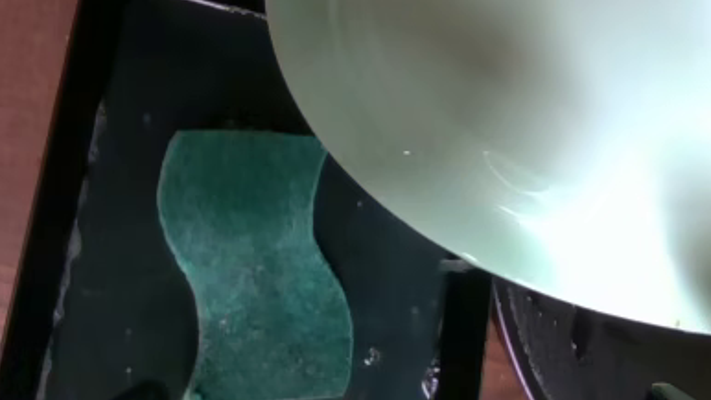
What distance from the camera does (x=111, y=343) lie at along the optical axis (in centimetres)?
26.1

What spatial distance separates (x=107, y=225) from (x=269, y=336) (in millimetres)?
84

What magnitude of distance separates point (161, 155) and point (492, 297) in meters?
0.168

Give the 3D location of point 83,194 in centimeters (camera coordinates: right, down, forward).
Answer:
(-11.5, -0.2, 26.4)

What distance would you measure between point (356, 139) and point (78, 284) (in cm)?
16.6

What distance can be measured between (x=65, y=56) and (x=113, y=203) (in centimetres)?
6.8

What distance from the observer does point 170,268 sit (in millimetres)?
269

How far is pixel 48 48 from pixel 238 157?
95 millimetres

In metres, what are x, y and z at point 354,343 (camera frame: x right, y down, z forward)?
(0.000, 0.068, 0.284)

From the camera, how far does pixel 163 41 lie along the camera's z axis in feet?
0.910

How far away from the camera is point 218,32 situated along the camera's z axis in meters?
0.283

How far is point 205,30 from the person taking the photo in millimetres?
282

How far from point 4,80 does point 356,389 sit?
0.204 meters

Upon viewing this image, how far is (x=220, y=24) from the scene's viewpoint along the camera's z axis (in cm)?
28.4

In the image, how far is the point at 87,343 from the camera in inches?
10.20

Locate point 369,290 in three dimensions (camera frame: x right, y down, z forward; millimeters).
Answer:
(7, 43, 288)

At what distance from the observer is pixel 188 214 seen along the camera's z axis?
25.3 cm

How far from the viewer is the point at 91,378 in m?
0.258
